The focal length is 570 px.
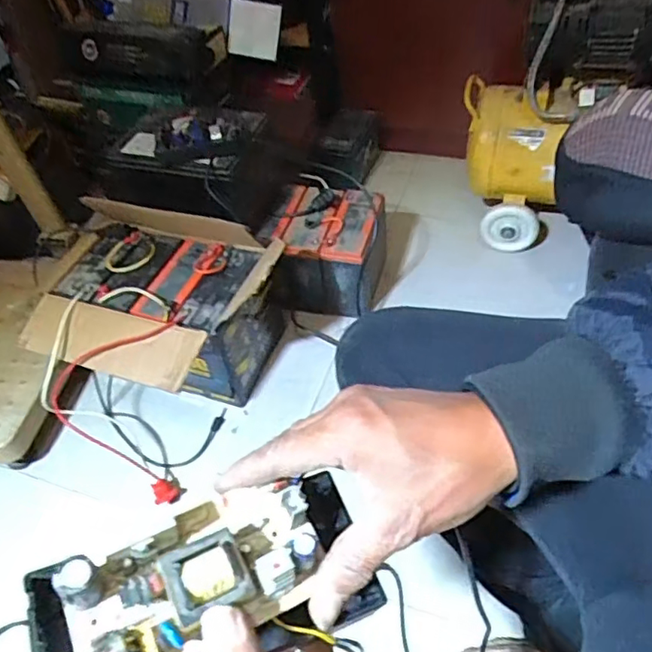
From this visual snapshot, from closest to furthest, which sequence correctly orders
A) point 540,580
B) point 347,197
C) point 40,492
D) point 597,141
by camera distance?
1. point 540,580
2. point 597,141
3. point 40,492
4. point 347,197

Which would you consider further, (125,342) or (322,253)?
(322,253)

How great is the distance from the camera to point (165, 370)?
0.818 m

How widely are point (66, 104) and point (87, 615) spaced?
3.928 feet

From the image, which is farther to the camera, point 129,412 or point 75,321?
point 129,412

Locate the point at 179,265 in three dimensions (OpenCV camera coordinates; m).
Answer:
(-0.241, -0.099, 0.935)

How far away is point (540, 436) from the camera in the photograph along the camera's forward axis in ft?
0.933

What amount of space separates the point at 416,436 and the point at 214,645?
0.440ft

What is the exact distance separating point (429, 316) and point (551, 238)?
66.8 cm

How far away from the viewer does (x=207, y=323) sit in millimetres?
845

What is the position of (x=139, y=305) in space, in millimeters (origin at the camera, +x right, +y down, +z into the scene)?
(-286, -31, 873)

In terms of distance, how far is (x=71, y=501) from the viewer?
35.84 inches

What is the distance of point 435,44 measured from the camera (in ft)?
3.524

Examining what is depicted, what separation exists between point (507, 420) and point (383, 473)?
0.226 feet

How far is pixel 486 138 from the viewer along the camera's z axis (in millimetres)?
1033

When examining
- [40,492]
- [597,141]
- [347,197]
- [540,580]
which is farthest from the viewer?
[347,197]

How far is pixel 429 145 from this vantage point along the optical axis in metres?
1.533

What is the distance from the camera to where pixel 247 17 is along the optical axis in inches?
40.91

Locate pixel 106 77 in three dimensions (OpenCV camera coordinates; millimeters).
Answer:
(-420, -475, 1085)

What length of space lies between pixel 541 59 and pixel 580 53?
6.3 cm

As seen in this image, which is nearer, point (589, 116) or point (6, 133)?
point (589, 116)

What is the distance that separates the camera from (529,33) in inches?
35.87

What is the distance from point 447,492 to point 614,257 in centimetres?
70.3
